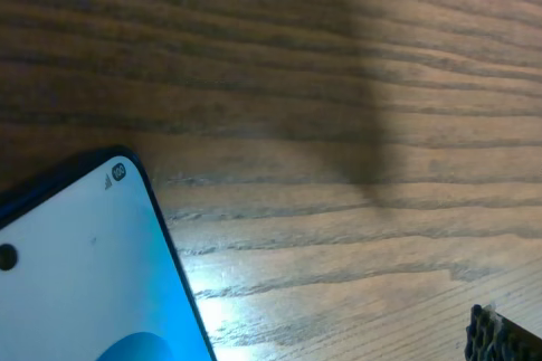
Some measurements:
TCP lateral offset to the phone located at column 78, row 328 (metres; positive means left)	0.048
